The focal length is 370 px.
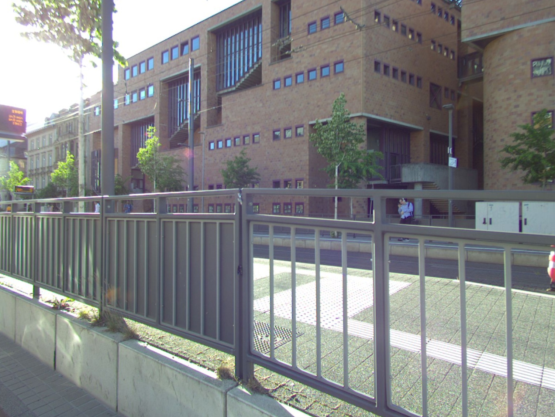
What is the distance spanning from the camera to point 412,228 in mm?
13850

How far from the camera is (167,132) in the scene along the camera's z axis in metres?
44.1

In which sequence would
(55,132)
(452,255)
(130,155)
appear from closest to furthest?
(452,255) → (130,155) → (55,132)

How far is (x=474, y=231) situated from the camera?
42.7ft

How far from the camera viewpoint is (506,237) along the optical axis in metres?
12.2

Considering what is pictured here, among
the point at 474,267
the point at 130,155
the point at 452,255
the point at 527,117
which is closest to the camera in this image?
the point at 474,267

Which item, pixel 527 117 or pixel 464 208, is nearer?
pixel 527 117

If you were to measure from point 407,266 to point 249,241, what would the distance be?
683cm

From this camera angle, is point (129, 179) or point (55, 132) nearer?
point (129, 179)

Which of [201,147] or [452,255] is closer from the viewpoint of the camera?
[452,255]

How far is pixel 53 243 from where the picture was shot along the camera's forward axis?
324cm

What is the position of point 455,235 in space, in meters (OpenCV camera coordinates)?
(6.02, 0.88, 13.23)

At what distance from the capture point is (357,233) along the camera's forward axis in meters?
15.3

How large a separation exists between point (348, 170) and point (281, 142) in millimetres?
8704

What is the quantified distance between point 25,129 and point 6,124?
0.45m

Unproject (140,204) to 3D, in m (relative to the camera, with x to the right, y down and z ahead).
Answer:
(-18.08, -0.50, 46.97)

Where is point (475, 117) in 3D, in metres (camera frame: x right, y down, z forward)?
(22.00, -9.89, 43.32)

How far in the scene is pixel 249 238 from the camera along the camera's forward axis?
48.2 ft

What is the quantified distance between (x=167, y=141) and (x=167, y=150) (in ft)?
3.65

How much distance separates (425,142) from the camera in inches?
1332

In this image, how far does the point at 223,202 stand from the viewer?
3649cm

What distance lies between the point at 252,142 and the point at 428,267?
27027 millimetres

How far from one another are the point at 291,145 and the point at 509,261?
23288 mm
